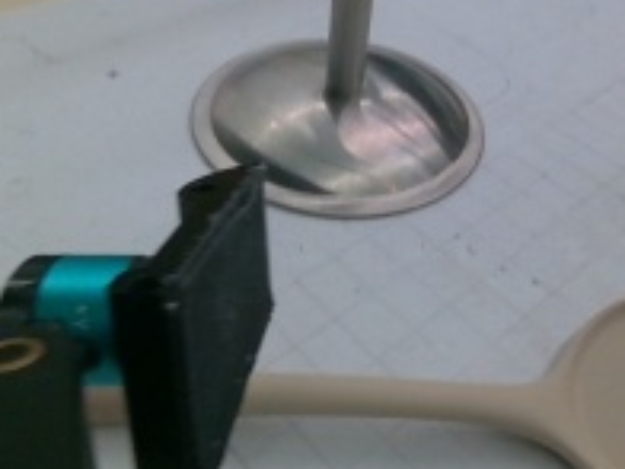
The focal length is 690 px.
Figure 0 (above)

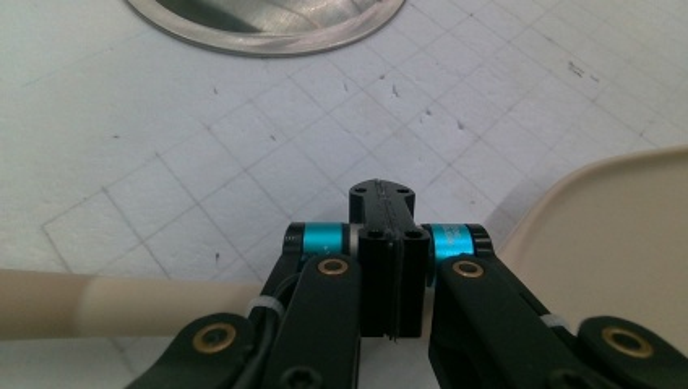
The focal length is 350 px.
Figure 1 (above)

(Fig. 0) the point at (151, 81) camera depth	37.2 cm.
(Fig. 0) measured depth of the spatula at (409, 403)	23.0 cm.
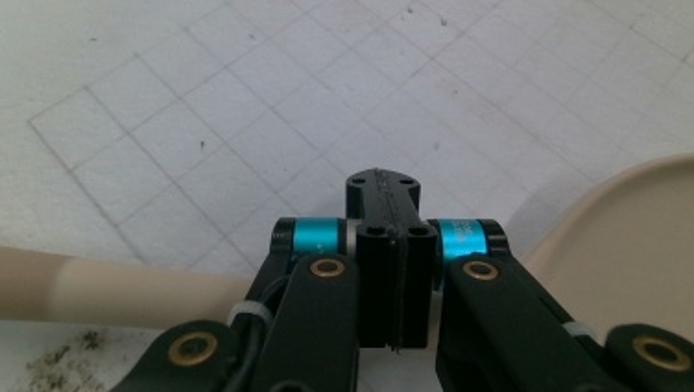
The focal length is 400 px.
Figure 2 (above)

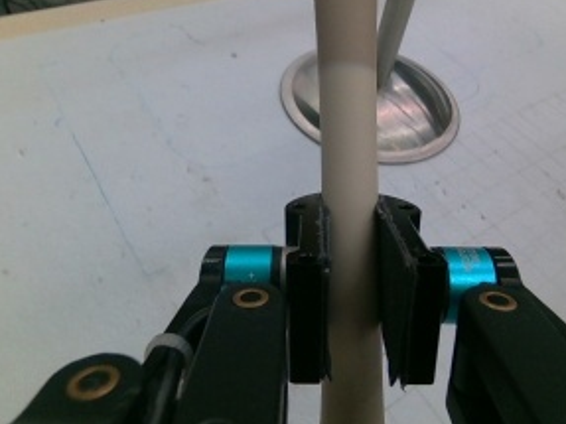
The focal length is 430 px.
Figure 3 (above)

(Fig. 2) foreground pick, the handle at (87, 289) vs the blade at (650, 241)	The handle.
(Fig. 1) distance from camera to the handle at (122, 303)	8.2 cm.
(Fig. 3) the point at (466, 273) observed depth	7.6 cm.
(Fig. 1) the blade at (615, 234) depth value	12.8 cm.
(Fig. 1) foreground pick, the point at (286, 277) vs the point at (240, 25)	The point at (286, 277).
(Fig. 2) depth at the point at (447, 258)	7.9 cm.
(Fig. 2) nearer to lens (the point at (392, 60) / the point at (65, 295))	The point at (65, 295).
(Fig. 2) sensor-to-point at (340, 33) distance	14.9 cm.
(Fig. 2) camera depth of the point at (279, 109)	13.3 cm.
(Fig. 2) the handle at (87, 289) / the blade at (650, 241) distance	13.7 cm.
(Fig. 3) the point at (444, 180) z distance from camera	30.1 cm.
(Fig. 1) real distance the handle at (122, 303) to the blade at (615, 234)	15.9 cm.
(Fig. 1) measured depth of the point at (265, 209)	11.8 cm.
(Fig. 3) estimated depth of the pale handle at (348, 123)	9.0 cm.
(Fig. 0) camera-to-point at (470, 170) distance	32.9 cm.
